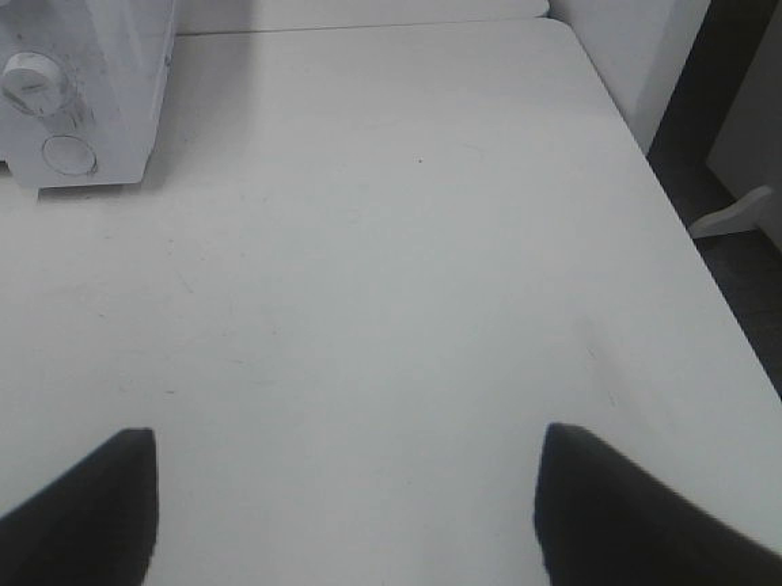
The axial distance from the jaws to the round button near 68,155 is 40cm.
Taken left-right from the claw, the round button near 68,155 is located 19cm to the left.
